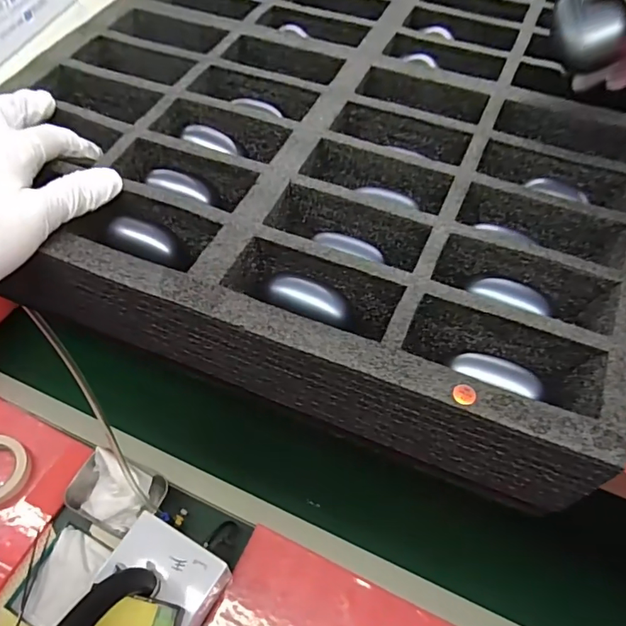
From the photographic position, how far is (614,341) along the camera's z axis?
25.1 cm

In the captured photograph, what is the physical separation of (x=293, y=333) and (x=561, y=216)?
0.613 ft

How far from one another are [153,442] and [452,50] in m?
0.63

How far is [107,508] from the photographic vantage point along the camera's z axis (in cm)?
66.2

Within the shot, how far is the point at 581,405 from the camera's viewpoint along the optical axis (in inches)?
9.46

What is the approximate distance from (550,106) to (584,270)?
156 millimetres

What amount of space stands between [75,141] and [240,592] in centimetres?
58.6

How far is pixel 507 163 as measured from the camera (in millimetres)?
365

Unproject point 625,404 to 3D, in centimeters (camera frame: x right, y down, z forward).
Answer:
(13.8, 4.4, 22.7)

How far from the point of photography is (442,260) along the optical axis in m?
0.31

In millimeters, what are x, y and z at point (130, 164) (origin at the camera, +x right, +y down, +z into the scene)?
(-123, -94, 334)

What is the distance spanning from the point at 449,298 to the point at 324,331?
70 mm

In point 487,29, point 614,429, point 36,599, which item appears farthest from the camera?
point 36,599

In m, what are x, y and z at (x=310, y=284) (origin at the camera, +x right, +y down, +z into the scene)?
(-0.003, -0.013, 0.281)

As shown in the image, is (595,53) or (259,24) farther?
(259,24)

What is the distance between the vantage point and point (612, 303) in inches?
10.72

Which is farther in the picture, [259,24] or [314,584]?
[314,584]

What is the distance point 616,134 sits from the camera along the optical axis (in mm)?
384

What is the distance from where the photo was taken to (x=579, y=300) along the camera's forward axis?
29.6cm

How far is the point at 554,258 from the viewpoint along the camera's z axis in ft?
0.94

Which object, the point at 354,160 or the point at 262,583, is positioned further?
the point at 262,583

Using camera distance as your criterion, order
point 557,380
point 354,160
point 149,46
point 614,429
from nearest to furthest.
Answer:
point 614,429 → point 557,380 → point 354,160 → point 149,46

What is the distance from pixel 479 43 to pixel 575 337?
29.5cm
